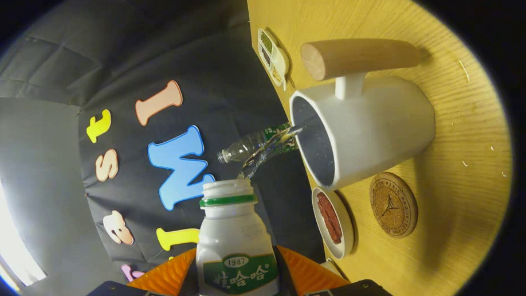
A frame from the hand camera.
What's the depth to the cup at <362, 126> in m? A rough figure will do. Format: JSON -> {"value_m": 0.09}
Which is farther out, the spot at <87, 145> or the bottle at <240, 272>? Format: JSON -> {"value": "spot at <87, 145>"}
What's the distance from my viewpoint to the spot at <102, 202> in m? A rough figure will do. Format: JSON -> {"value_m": 0.73}
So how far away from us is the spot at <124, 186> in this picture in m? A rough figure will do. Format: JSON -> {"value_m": 0.73}
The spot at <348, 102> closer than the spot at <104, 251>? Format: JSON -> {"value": true}
